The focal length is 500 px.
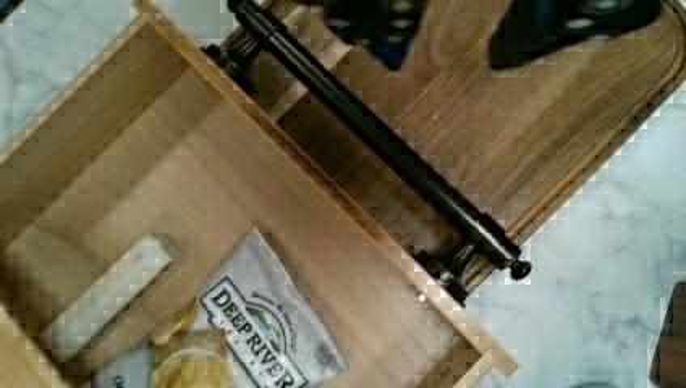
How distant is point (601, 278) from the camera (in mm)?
422

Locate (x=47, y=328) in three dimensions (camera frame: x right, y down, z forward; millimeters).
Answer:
(-235, 109, 387)

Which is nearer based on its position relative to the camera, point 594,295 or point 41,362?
point 41,362

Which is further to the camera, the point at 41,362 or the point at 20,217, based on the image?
the point at 20,217

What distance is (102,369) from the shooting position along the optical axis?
0.389 metres

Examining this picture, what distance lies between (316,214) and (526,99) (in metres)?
0.205

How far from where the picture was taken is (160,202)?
1.412 feet

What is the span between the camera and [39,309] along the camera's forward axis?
42.4 cm

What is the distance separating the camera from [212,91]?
43.7 centimetres

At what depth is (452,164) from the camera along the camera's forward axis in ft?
1.408

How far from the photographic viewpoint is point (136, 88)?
0.411 m

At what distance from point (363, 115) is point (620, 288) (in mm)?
262

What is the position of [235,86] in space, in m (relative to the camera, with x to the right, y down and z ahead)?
(-0.081, -0.072, 0.352)

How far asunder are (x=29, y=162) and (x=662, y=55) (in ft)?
1.703

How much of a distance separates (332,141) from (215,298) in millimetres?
164

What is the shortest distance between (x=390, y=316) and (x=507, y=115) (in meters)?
0.196

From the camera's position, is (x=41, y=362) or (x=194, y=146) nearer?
(x=41, y=362)

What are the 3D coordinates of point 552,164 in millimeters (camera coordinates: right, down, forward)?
(169, -21, 420)

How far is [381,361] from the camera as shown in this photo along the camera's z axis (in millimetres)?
395

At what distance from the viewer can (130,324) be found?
41.5 cm

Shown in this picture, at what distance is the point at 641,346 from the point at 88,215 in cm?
48.1
